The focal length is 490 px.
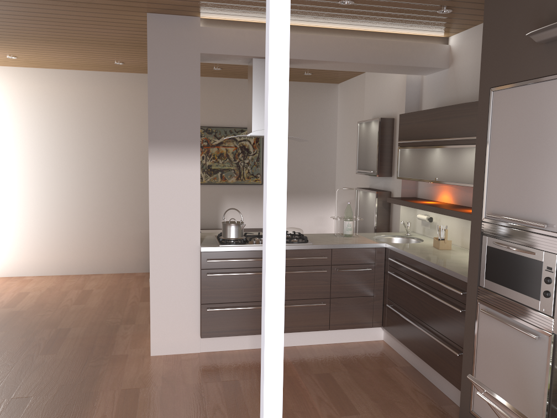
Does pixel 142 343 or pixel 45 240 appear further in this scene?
pixel 45 240

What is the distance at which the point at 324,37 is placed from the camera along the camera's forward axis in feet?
13.2

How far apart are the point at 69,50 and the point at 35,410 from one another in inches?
143

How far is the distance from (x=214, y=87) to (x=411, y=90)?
9.80 ft

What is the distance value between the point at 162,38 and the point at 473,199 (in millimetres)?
2549

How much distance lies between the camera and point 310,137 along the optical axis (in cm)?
711

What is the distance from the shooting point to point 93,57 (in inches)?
217

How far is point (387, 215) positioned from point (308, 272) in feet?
4.54

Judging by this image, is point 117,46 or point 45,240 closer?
point 117,46

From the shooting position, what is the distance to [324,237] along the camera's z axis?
451cm

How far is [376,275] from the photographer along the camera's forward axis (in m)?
4.27

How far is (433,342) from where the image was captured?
3.48 m

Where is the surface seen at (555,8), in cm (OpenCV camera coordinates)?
(131, -95, 231)

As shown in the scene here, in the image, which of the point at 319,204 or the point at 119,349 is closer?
the point at 119,349

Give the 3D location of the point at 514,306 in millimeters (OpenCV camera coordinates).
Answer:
(1255, 518, 2598)

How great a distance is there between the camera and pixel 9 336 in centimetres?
438

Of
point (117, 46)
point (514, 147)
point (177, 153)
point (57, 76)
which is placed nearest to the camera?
point (514, 147)

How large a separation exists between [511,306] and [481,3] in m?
2.05

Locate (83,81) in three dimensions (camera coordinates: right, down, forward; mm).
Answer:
(-2540, -1657, 6386)

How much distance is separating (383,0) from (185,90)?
1.60 m

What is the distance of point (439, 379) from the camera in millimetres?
3509

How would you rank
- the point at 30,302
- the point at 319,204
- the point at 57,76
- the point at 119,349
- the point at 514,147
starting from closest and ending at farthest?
the point at 514,147
the point at 119,349
the point at 30,302
the point at 57,76
the point at 319,204

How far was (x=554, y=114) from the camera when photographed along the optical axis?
7.65 ft
